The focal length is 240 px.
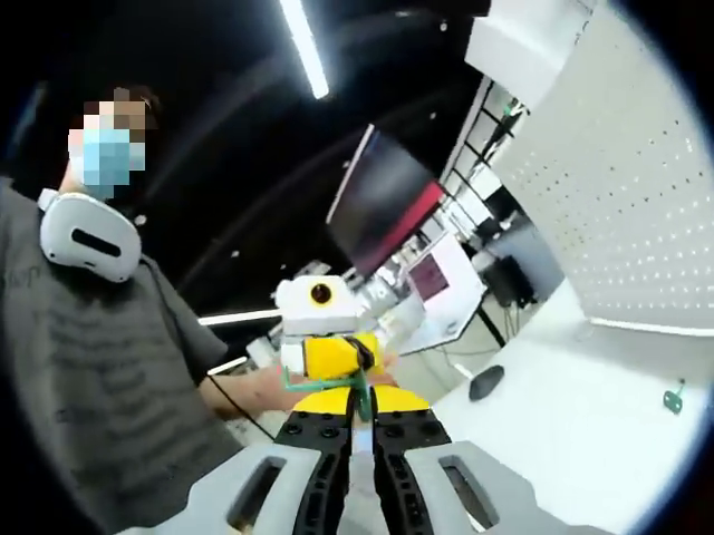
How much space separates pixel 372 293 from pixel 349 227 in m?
4.34

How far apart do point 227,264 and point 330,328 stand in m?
3.36

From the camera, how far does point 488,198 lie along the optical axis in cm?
252.3

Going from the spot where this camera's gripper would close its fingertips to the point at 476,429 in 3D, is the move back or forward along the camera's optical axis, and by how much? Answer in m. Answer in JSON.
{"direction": "forward", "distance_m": 0.207}

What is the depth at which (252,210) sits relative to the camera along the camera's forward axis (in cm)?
251.0

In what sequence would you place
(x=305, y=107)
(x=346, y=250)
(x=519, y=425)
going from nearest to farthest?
(x=519, y=425), (x=346, y=250), (x=305, y=107)

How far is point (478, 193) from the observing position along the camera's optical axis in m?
4.67

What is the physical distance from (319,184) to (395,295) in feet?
9.76

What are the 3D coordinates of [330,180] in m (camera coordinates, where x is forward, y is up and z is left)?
(2.907, 1.262, 0.398)

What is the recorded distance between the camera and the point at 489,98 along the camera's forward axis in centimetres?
250.8

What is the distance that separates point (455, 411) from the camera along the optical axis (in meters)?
0.44

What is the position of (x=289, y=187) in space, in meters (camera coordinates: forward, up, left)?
(2.592, 1.054, 0.853)

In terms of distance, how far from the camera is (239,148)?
1.71m

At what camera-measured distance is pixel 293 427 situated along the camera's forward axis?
2.64 inches

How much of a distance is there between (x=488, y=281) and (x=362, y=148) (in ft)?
8.31

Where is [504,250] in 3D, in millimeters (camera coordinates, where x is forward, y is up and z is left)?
(2287, 290, -1604)

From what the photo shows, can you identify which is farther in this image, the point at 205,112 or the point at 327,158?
the point at 327,158

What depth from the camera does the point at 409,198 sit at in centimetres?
69.3

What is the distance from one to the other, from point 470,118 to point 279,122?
328.4 cm

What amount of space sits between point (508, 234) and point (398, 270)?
3.06 m

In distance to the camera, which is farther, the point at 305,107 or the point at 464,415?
the point at 305,107

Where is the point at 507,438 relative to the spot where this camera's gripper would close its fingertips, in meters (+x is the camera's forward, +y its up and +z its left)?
(0.130, -0.205, -0.223)

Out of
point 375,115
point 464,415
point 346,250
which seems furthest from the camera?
point 375,115

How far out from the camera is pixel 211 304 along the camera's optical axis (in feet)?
11.55

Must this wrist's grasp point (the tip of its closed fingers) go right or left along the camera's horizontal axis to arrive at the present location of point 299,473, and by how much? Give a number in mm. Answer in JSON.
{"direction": "left", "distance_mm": 27}

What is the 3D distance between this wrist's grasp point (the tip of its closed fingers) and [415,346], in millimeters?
724

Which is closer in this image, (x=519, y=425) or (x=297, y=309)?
(x=297, y=309)
